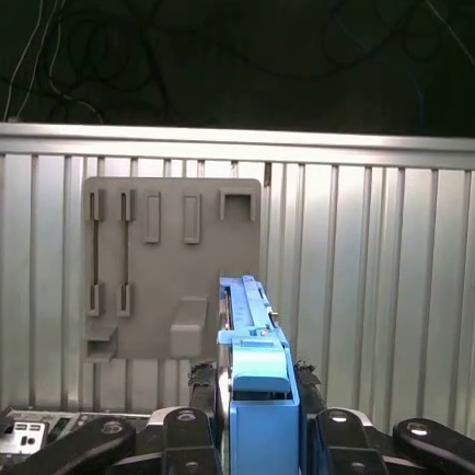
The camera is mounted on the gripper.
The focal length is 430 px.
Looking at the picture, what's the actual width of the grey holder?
20.0 centimeters

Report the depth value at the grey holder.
50.9 centimeters

